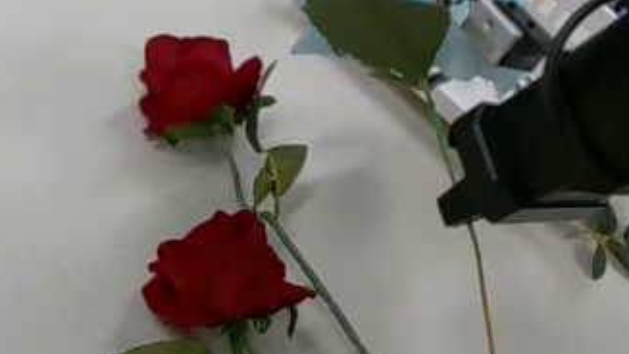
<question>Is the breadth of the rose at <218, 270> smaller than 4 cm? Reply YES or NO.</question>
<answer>NO</answer>
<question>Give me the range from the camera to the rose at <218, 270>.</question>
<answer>42.9 cm</answer>
